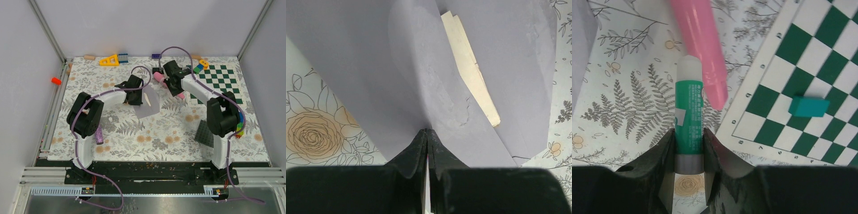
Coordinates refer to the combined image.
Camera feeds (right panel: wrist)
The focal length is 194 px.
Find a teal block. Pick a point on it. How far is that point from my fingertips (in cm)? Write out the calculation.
Where the fingertips would meet: pixel (689, 132), depth ≈ 14.9 cm
Teal block: pixel (808, 106), depth ≈ 25.0 cm
Forward = object depth − fingertip depth = 25.0 − 14.9 = 10.1 cm
Right of the fingertips ≈ 15.5 cm
Down from the fingertips ≈ -2.2 cm
Distance = √(forward² + right² + down²) = √(10.1² + 15.5² + (-2.2)²) = 18.6 cm
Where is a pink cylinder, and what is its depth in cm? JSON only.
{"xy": [702, 44], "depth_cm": 17.0}
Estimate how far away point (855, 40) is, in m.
0.243
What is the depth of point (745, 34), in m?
0.206
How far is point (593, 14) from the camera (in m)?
0.165
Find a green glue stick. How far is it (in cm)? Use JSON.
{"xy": [689, 98], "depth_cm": 12.6}
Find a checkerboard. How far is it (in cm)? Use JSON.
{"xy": [821, 58], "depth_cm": 24.1}
